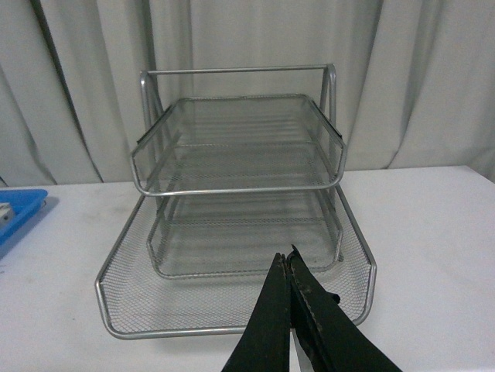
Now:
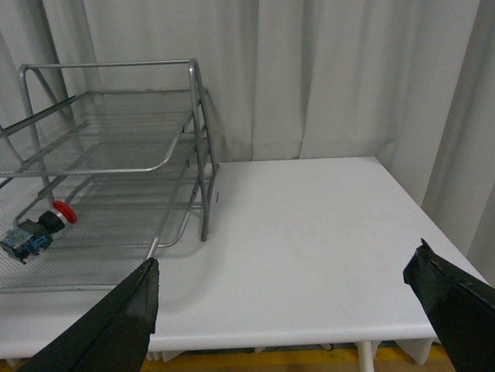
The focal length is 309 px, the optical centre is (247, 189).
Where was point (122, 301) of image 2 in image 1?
on the gripper
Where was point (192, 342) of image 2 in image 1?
out of view
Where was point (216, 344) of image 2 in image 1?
out of view
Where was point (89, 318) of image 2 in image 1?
on the gripper
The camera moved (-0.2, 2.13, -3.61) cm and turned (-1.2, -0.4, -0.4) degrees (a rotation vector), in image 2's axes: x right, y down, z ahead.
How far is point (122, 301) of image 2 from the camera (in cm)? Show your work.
Match in image 1: it moves with the camera, so can't triangulate
Depth: about 7.8 cm
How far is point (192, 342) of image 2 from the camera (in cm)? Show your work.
Match in image 1: out of view, so can't triangulate
Depth: about 35.8 cm
